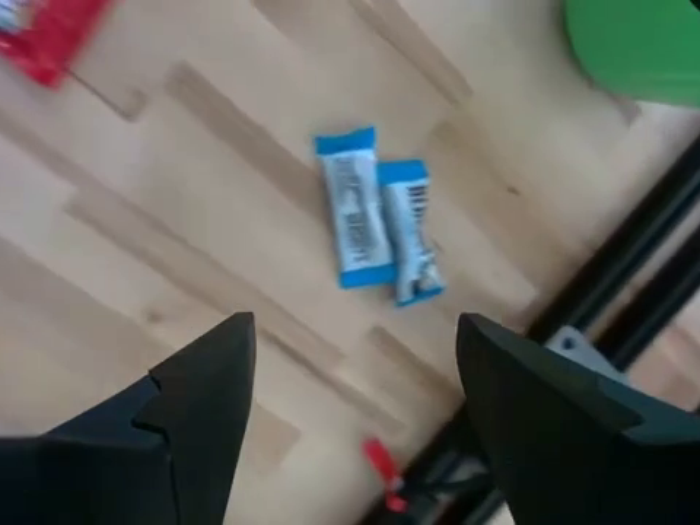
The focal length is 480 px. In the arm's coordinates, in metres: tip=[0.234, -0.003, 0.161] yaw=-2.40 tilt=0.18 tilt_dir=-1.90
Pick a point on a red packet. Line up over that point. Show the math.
Red packet: at (40, 41)
Where the gripper would land: (294, 212)
Gap right in the picture ≈ -0.120 m
Gap up in the picture ≈ 0.087 m
Picture right, in the arm's axes = (cos(yaw), sin(yaw)) = (cos(-2.40), sin(-2.40)) = (-0.737, -0.675)
Picture up, in the arm's axes = (-sin(yaw), cos(yaw)) = (0.675, -0.737)
Move = gap right × picture right + gap up × picture up = -0.120 × (-0.737, -0.675) + 0.087 × (0.675, -0.737) = (0.147, 0.017) m
New position = tip + move = (0.234, -0.003) + (0.147, 0.017) = (0.381, 0.014) m
Distance to move = √(0.147² + 0.017²) = 0.148 m
Lined up before the move (within 0.02 m)? 0.148 ≥ 0.02, so no
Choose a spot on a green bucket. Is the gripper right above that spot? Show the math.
Green bucket: at (674, 51)
Where the gripper would land: (294, 212)
Gap right in the picture ≈ 0.161 m
Gap up in the picture ≈ 0.080 m
Picture right, in the arm's axes = (cos(yaw), sin(yaw)) = (cos(-2.40), sin(-2.40)) = (-0.737, -0.675)
Picture up, in the arm's axes = (-sin(yaw), cos(yaw)) = (0.675, -0.737)
Move = gap right × picture right + gap up × picture up = 0.161 × (-0.737, -0.675) + 0.080 × (0.675, -0.737) = (-0.065, -0.168) m
New position = tip + move = (0.234, -0.003) + (-0.065, -0.168) = (0.169, -0.171) m
Distance to move = √((-0.065)² + (-0.168)²) = 0.180 m
Lined up (within 0.02 m)? 0.180 ≥ 0.02, so no
